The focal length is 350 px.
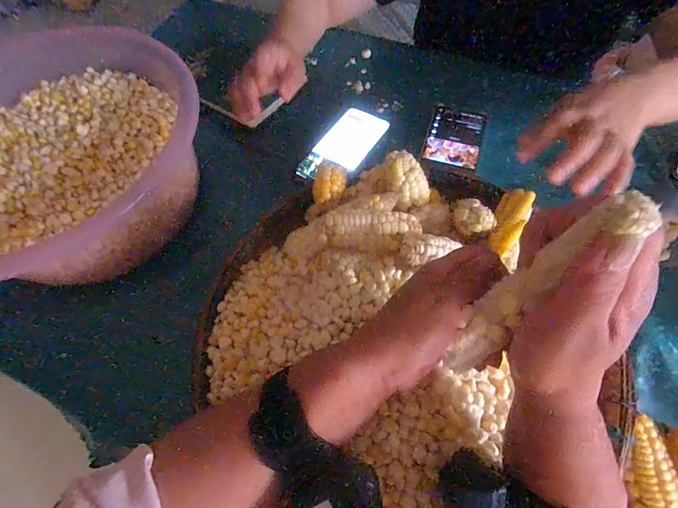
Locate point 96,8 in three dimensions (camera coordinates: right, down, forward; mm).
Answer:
(-466, -471, 669)

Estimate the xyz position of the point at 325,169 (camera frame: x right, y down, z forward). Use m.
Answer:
(-0.014, -0.089, 0.368)

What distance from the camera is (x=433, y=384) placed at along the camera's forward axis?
0.27 meters

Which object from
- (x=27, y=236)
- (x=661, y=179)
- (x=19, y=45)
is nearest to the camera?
(x=27, y=236)

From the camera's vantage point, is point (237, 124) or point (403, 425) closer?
point (403, 425)

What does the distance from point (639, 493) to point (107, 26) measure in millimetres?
1046

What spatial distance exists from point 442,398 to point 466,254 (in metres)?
0.12

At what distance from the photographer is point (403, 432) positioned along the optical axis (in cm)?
26.1

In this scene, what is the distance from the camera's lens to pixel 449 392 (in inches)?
10.67

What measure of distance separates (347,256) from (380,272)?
0.04 meters

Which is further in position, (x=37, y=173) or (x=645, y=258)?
(x=37, y=173)

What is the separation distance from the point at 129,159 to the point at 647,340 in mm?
595

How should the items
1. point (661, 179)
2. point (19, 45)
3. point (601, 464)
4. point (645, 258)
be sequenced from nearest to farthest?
point (645, 258) → point (601, 464) → point (661, 179) → point (19, 45)

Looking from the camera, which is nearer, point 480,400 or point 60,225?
point 480,400

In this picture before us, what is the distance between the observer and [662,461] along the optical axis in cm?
28.0

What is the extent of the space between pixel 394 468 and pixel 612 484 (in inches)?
5.22

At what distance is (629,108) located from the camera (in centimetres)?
32.8

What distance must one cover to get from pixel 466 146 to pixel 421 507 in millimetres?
419

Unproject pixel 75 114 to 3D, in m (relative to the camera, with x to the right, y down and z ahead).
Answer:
(-0.333, -0.176, 0.439)

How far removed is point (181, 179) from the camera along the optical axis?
40.9cm

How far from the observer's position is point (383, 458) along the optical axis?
0.856ft

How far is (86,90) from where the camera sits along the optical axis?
1.453 feet

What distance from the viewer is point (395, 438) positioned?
0.856ft
